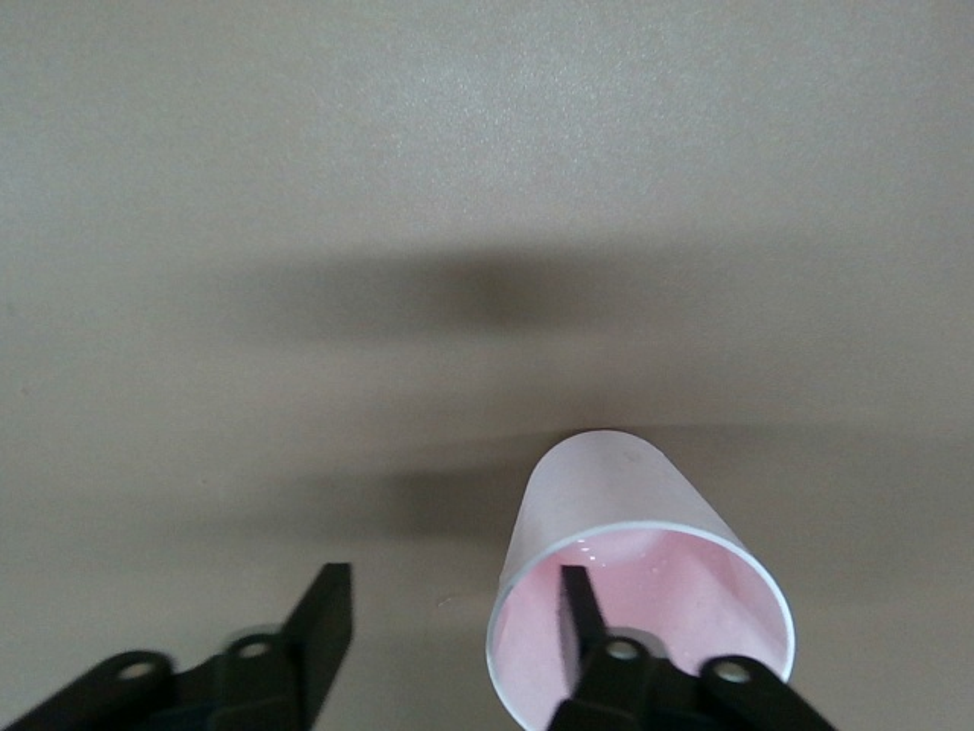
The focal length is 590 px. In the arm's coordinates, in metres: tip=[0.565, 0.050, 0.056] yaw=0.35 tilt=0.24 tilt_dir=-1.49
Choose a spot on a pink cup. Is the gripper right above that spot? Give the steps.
Pink cup: pixel (606, 506)
Spot straight below the gripper: (475, 481)
Error right in the image ~ 0.040 m
Error up in the image ~ 0.029 m, ignoring height (the point only appears below the landing spot because of the viewpoint)
Image right, in the arm's axes = (cos(yaw), sin(yaw)) = (cos(0.35), sin(0.35)) = (0.939, 0.343)
Image up, in the arm's axes = (-sin(yaw), cos(yaw)) = (-0.343, 0.939)
Move = error right * image right + error up * image up = 0.040 * (0.939, 0.343) + 0.029 * (-0.343, 0.939) = (0.028, 0.041) m
Target = tip + move = (0.565, 0.050) + (0.028, 0.041) = (0.593, 0.091) m
Length of the move = sqrt(0.028**2 + 0.041**2) = 0.050 m
Lined up (within 0.02 m)? 0.050 >= 0.02, so no
